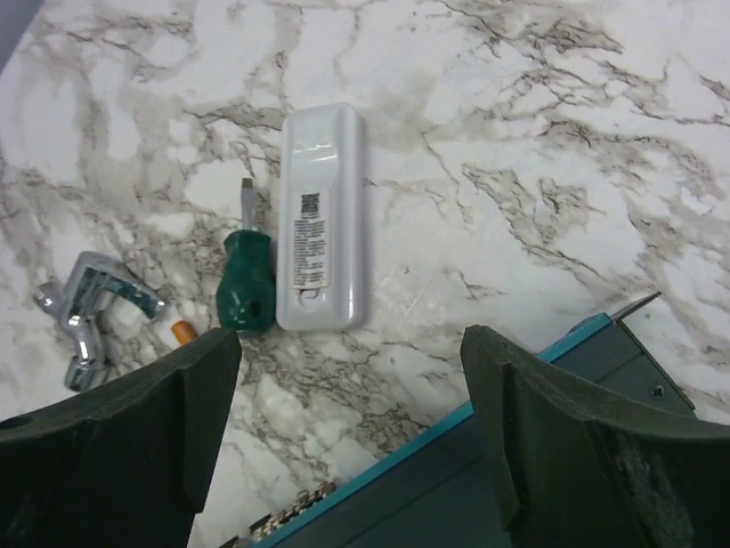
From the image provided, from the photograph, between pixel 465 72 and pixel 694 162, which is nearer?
pixel 694 162

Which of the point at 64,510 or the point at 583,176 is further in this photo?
the point at 583,176

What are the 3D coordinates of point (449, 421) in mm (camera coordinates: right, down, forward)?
(35, 62, 190)

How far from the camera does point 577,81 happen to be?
0.238 metres

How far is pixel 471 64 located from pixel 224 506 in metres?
0.295

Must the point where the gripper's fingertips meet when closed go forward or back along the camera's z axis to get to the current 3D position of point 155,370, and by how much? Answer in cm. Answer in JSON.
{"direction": "back", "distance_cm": 4.8}

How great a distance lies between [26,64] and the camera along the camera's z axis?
0.376 m

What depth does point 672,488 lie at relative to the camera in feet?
0.167

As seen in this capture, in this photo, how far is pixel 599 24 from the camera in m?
0.239

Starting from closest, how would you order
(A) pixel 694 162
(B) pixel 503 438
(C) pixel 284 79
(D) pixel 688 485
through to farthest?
(D) pixel 688 485 < (B) pixel 503 438 < (A) pixel 694 162 < (C) pixel 284 79

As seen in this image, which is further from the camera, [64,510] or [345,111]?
[345,111]

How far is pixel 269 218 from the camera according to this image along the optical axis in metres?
0.281

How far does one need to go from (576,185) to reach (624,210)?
26mm

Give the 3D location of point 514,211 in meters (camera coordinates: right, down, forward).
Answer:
(0.078, -0.034, 0.237)

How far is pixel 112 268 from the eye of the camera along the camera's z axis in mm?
292

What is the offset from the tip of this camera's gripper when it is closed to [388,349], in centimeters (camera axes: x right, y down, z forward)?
(1.7, 2.1, 9.7)

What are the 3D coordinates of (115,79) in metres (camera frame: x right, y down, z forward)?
(-0.195, -0.152, 0.341)

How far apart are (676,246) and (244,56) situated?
287 mm

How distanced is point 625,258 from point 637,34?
120 millimetres

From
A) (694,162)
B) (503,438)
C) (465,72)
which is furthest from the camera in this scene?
(465,72)

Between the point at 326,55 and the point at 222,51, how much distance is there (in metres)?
0.082

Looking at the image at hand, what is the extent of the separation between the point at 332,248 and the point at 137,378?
0.152m

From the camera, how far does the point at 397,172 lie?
0.854ft

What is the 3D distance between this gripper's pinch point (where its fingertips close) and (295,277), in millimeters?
102

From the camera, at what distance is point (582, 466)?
6.6 cm

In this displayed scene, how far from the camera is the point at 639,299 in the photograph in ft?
0.700

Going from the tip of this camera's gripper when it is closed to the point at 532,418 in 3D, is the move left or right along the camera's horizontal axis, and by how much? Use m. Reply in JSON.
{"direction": "right", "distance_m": 0.037}
